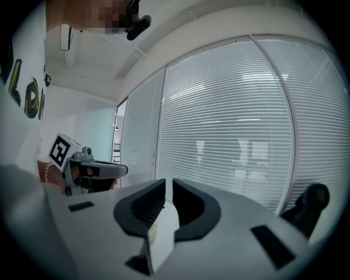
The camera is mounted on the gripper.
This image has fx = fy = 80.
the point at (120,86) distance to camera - 208 cm.
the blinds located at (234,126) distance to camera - 46 cm.
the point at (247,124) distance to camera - 41 cm.
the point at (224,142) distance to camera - 49 cm.
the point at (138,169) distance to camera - 103 cm.
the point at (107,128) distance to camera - 196 cm.
